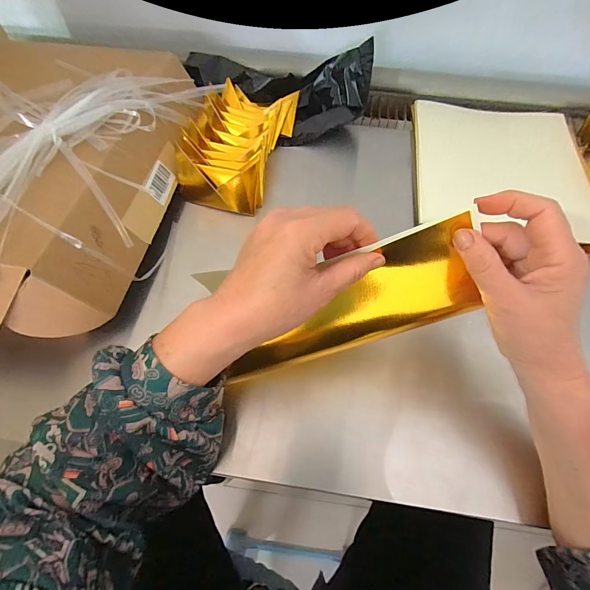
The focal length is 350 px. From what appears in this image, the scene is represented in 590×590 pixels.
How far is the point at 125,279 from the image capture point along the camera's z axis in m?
0.36

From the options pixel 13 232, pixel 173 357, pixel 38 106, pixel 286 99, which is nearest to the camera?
pixel 173 357

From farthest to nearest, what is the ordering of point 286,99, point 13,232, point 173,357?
1. point 286,99
2. point 13,232
3. point 173,357

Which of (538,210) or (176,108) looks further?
(176,108)

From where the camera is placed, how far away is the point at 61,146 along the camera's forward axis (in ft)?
1.12

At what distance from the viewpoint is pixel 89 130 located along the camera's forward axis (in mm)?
369

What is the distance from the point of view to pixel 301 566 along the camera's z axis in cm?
86.8

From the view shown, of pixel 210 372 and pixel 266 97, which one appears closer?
pixel 210 372

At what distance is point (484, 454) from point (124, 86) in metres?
0.59

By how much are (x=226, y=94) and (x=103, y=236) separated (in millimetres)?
293

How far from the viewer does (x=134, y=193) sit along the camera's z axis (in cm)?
37.9

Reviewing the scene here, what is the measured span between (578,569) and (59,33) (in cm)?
93.8

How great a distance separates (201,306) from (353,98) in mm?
414

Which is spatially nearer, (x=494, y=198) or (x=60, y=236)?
(x=494, y=198)

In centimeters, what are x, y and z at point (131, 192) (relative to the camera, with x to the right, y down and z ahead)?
(-17.8, -11.2, 37.5)

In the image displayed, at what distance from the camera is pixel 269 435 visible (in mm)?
709

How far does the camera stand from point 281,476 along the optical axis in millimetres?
682

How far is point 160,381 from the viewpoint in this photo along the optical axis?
0.23m

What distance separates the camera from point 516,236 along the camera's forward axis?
255 millimetres

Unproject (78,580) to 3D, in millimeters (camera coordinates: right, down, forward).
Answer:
(-133, 175, 212)

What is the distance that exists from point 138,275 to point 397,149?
0.41 meters

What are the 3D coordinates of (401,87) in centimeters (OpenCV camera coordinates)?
(15.9, -31.1, 51.7)

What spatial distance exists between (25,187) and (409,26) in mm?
566
